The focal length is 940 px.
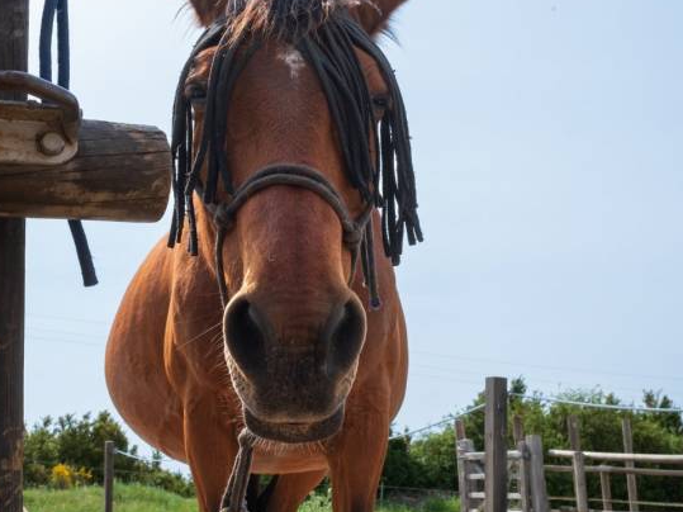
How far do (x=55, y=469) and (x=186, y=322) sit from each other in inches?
592

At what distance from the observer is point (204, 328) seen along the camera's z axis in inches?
118

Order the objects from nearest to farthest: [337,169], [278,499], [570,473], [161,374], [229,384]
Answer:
[337,169]
[229,384]
[161,374]
[278,499]
[570,473]

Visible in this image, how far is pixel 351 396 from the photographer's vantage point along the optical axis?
2.96m

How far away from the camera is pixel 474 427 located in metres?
20.7

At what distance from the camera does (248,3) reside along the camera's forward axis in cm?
234

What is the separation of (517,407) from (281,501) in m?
18.0

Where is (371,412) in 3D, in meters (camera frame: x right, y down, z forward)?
(0.10, 0.50, 2.99)

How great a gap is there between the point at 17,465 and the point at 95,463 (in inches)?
693

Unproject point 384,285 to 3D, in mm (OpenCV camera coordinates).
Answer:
(142, 98, 3106)

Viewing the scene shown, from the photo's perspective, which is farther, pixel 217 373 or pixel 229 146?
pixel 217 373

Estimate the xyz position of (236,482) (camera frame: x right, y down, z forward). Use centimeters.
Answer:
(-27, 59, 246)

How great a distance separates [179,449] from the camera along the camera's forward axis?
4.37 meters

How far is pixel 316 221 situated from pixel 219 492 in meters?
1.44

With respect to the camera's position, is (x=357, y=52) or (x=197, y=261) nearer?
(x=357, y=52)

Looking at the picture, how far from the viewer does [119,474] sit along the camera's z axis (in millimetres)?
18503

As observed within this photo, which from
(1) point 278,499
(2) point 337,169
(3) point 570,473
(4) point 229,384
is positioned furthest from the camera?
(3) point 570,473

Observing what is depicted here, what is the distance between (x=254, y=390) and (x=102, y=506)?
1351cm

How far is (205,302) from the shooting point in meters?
2.99

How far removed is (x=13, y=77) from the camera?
1.47 metres

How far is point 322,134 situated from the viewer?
2.11 m

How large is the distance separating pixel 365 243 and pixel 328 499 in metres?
6.71

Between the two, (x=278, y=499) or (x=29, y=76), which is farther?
(x=278, y=499)
